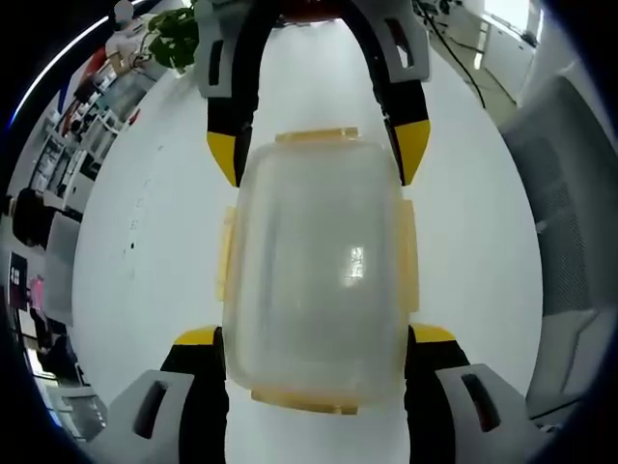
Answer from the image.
1. the depth at the surface at (x=206, y=343)? Give it in cm.
About 7.7cm
2. please estimate depth for the surface at (x=461, y=343)
Give it in cm.
About 13.4cm
3. Could you estimate how far the white table at (x=146, y=241) is from the camera? Give it in cm.
About 24.4cm
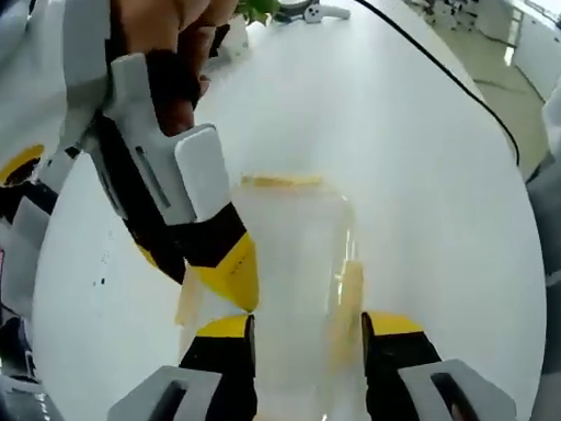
4. the depth at the white table at (x=413, y=140)? Give it in cm.
About 23.7cm
5. please estimate depth for the surface at (x=374, y=198)
Give it in cm.
About 22.1cm
6. Could you estimate how far the surface at (x=461, y=128) is from the camera? Give it in cm.
About 22.3cm
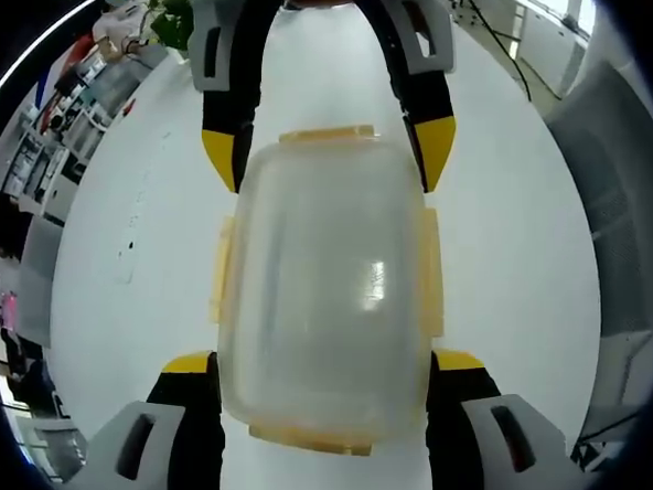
7. the depth at the white tabletop at (x=129, y=266)? Give it in cm.
About 24.1cm
8. please estimate depth for the surface at (x=382, y=387)
Give it in cm.
About 11.9cm
9. Could you estimate how far the surface at (x=254, y=438) is from the camera? Give it in cm.
About 14.9cm
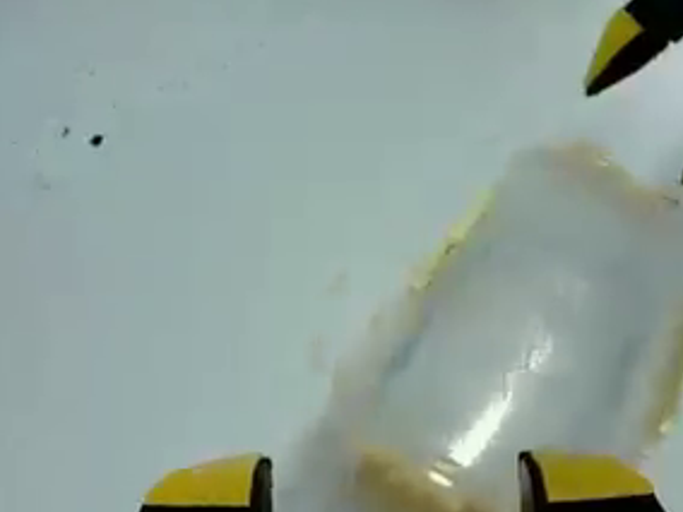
10. the depth at the surface at (x=30, y=138)? Give it in cm.
About 34.7cm
11. please estimate depth for the surface at (x=277, y=431)
Give it in cm.
About 22.8cm
12. Could you estimate how far the surface at (x=143, y=296) is from the camera? Give it in cm.
About 26.9cm
